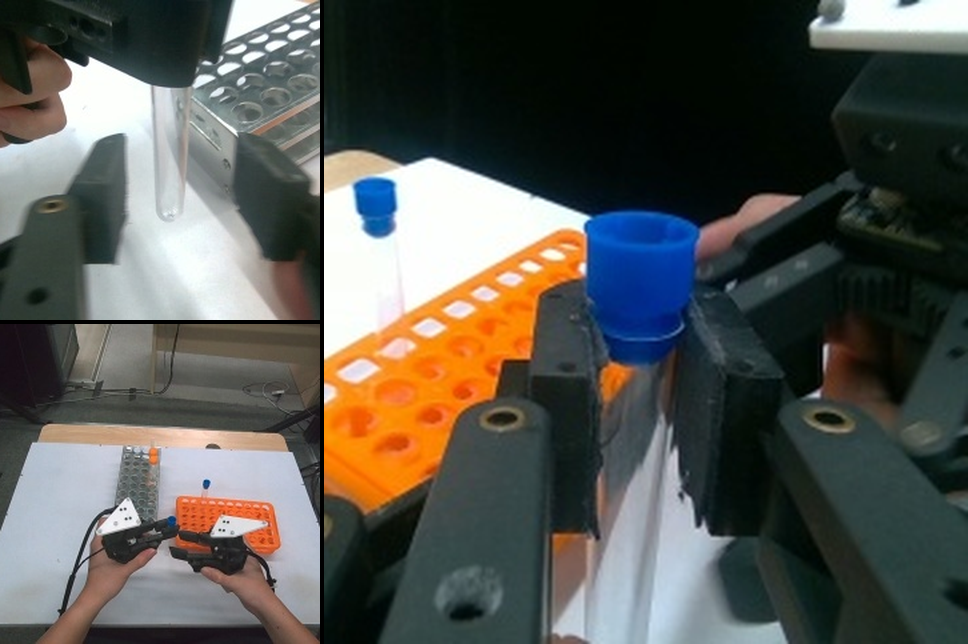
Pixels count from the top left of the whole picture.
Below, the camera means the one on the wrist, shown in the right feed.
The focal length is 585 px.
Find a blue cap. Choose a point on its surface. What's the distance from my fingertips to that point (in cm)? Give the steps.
Where the fingertips would meet: at (622, 332), depth ≈ 11.2 cm
Blue cap: at (641, 283), depth ≈ 9.0 cm
Forward = object depth - fingertip depth = 9.0 - 11.2 = -2.2 cm
Right of the fingertips ≈ 0.1 cm
Down from the fingertips ≈ -0.8 cm
Straight-line distance = sqrt(forward^2 + right^2 + down^2) = sqrt((-2.2)^2 + 0.1^2 + (-0.8)^2) = 2.3 cm
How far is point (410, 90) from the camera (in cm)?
138.2
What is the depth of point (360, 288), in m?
0.389
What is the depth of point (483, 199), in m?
0.537
